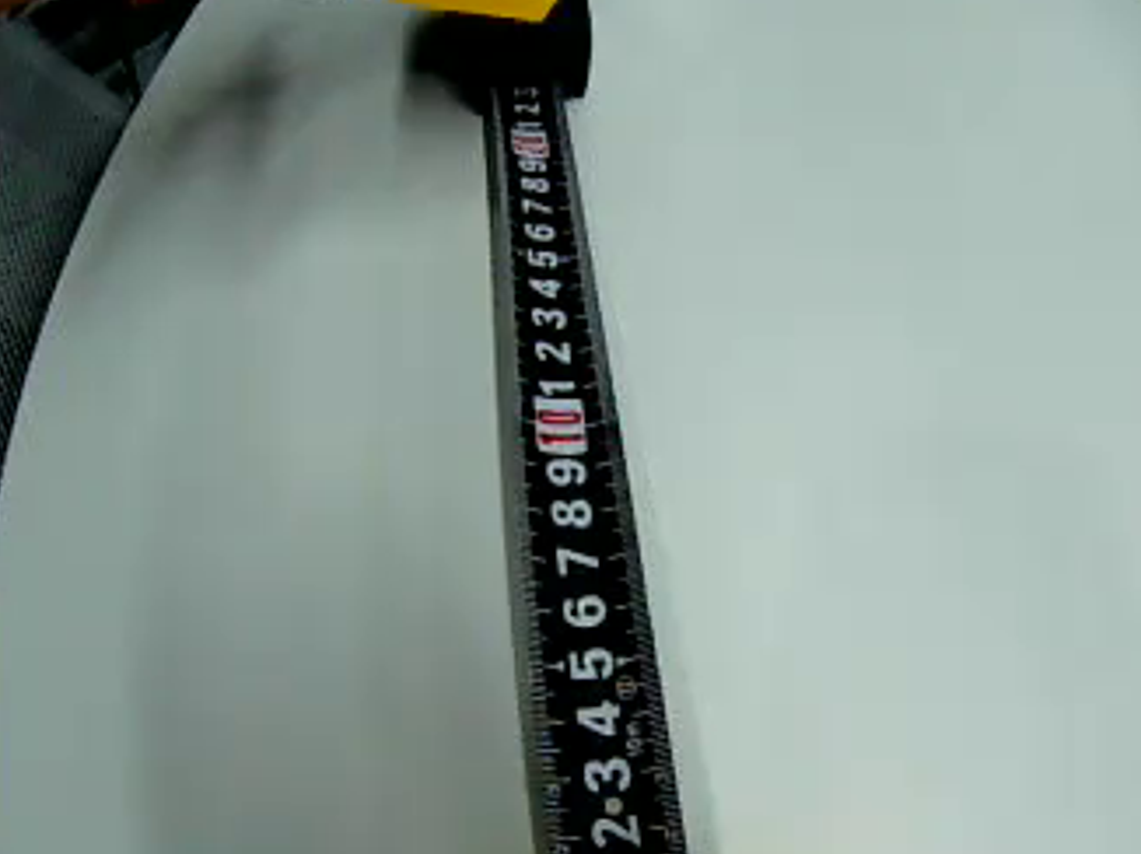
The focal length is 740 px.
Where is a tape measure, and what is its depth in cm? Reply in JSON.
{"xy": [593, 691], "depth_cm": 12.0}
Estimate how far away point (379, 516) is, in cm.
15.8
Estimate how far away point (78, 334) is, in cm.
19.1
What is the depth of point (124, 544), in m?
0.159
